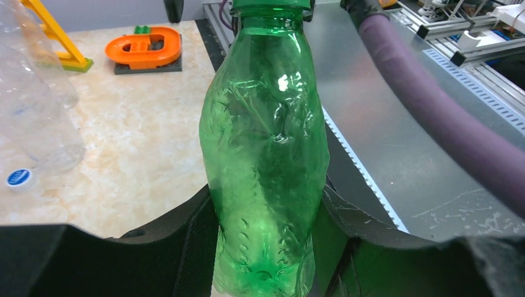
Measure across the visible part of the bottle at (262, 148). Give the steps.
True size ≈ 4.9 cm
Opposite edges: (202, 154), (327, 142)
Size in pixels = √((327 - 202)² + (154 - 142)²) = 126 px
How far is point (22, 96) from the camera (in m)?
0.289
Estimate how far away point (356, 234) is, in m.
0.077
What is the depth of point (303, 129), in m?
0.095
